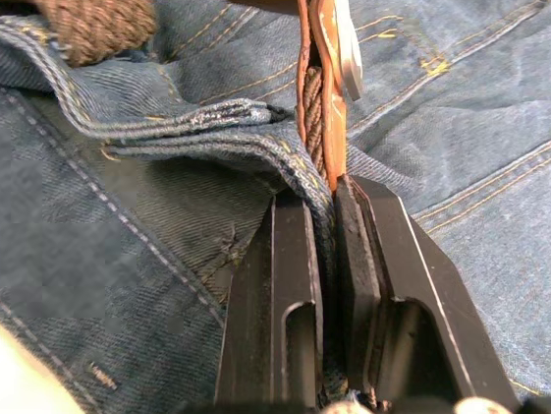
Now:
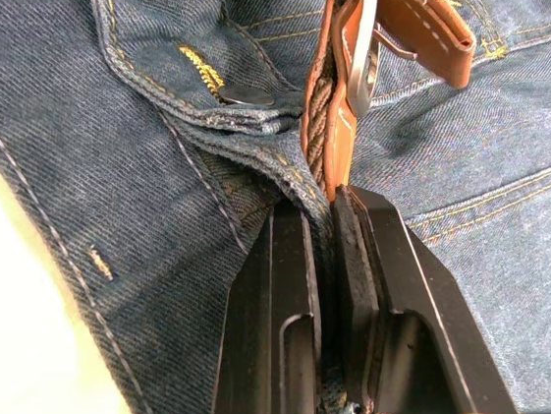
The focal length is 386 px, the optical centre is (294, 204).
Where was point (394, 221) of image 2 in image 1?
on the gripper
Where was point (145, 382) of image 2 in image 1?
out of view
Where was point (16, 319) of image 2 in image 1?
out of view
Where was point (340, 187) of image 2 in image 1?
on the gripper
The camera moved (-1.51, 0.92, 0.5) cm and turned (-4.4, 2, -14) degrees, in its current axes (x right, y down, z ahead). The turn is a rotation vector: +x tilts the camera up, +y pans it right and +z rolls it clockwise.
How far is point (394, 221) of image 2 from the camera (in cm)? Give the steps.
Same point in image 1: it moves with the camera, so can't triangulate
Depth by eye ≈ 7.5 cm
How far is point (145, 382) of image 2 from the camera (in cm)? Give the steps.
Same point in image 1: out of view, so can't triangulate
Depth by eye ≈ 9.1 cm
